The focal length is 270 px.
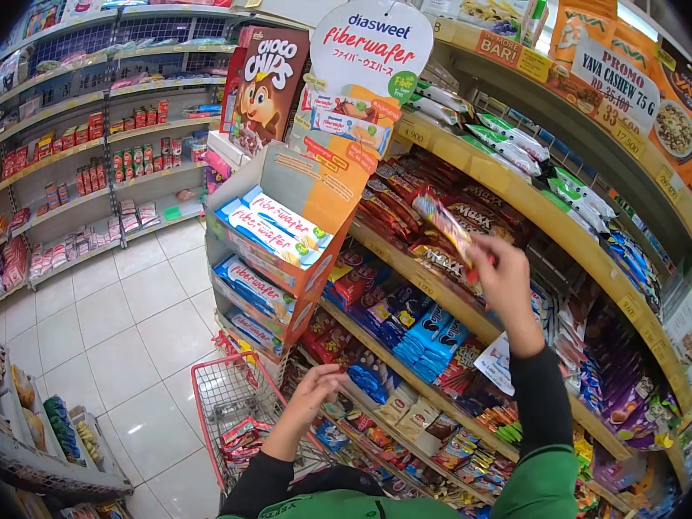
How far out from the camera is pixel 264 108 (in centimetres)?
37.6

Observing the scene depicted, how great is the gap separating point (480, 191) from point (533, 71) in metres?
0.27

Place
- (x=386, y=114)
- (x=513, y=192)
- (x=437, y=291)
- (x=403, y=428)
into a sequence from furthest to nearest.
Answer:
(x=403, y=428) → (x=437, y=291) → (x=513, y=192) → (x=386, y=114)

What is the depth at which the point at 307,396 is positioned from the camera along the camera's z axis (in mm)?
331

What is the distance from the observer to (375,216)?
0.45 metres

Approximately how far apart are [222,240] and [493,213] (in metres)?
0.44

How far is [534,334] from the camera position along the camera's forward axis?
22.3cm

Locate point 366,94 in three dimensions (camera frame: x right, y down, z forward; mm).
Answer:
(22, -180, 249)

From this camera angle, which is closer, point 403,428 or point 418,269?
point 418,269

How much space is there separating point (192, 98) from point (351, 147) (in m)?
1.74

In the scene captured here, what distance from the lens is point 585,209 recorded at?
0.23 metres

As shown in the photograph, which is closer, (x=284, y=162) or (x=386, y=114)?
(x=386, y=114)

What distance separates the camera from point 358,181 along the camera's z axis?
0.29 m

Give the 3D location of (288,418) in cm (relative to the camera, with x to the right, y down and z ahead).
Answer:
(-7.7, 21.2, 30.3)

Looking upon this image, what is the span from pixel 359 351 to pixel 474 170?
580mm

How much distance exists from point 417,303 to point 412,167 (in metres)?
0.28

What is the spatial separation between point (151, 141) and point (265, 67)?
4.386ft

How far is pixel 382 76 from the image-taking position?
0.744 feet

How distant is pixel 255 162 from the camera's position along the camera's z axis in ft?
1.04

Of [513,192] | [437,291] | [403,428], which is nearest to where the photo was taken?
[513,192]

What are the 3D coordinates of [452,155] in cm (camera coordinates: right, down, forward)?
(14.3, -14.1, 31.9)

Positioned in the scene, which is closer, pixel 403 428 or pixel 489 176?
pixel 489 176

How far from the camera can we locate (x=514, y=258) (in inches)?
9.59
